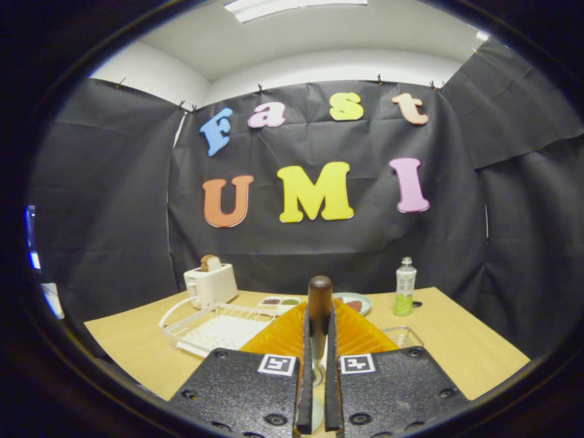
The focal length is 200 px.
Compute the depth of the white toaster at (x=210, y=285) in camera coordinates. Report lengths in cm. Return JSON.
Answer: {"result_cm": 61.5}
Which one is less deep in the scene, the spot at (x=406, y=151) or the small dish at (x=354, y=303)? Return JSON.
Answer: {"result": "small dish at (x=354, y=303)"}
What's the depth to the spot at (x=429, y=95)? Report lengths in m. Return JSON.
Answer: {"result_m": 0.763}
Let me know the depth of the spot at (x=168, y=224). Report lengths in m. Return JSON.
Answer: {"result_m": 1.048}
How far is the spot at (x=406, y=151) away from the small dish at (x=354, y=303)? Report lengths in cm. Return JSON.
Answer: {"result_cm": 84.6}
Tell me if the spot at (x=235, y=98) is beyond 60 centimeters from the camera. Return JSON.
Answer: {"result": true}
